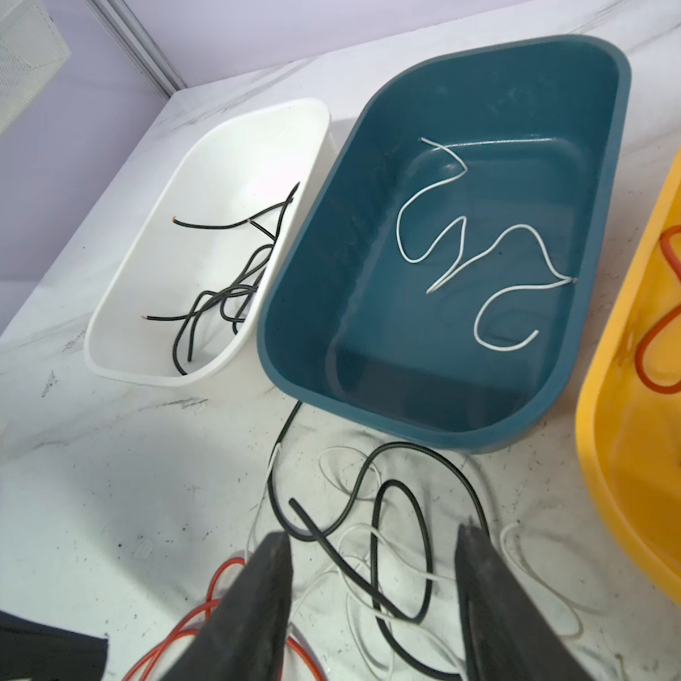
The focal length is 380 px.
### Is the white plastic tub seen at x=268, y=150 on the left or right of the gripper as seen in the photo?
left

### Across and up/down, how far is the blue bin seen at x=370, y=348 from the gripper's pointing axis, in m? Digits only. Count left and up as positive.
(-0.004, -0.039)

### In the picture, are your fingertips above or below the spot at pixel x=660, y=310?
below

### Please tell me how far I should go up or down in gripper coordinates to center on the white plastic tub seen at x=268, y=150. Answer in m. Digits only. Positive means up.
0.066

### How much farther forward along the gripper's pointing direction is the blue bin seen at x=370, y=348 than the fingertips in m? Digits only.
0.162

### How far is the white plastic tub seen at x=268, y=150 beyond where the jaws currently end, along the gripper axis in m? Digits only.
0.341

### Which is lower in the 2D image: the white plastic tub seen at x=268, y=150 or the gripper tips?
the gripper tips

